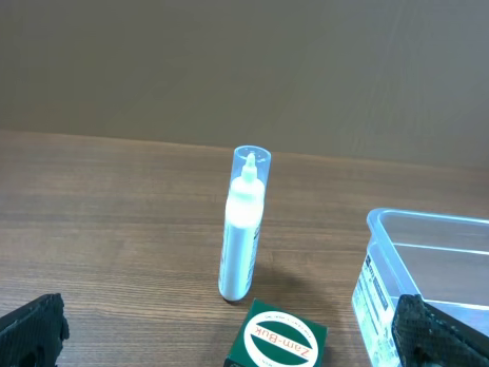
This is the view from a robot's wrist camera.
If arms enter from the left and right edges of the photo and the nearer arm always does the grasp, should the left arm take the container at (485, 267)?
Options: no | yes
no
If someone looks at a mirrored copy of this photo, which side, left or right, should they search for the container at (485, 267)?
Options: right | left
left
